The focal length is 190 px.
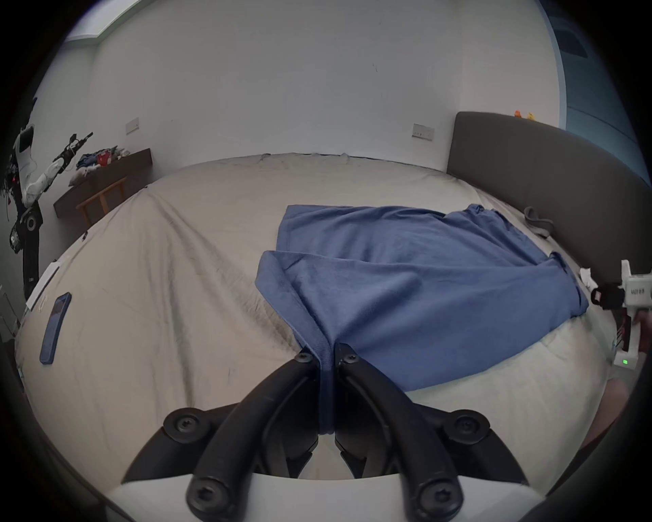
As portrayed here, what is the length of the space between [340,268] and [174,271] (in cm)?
24.0

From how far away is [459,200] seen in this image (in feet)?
1.872

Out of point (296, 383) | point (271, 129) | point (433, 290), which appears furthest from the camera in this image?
point (271, 129)

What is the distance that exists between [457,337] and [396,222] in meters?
0.253

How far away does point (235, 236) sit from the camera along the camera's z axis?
30.2 centimetres

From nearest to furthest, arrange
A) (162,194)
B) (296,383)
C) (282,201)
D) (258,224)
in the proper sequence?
(296,383), (258,224), (282,201), (162,194)

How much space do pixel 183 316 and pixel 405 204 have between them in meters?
0.506

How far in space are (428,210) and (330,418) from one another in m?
0.443

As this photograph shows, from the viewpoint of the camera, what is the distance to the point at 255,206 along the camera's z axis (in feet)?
1.328

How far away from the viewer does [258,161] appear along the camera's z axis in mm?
914

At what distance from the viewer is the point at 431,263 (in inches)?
9.95

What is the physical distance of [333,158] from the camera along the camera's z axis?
1.001m

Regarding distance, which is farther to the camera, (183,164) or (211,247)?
(183,164)

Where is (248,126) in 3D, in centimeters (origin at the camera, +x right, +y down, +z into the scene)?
(-49.5, -86.1, 97.2)

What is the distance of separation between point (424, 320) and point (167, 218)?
0.557 meters

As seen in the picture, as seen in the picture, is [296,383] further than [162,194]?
No

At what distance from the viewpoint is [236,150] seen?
1056 mm

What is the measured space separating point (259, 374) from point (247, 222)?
0.924 ft

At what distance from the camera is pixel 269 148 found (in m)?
1.084

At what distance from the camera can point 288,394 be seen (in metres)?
0.061

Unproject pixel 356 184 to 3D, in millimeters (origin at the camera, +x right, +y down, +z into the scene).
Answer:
(95, -246, 575)

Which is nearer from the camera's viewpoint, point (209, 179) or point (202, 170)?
point (209, 179)

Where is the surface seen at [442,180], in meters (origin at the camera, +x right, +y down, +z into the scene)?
(0.610, -0.431, 0.842)
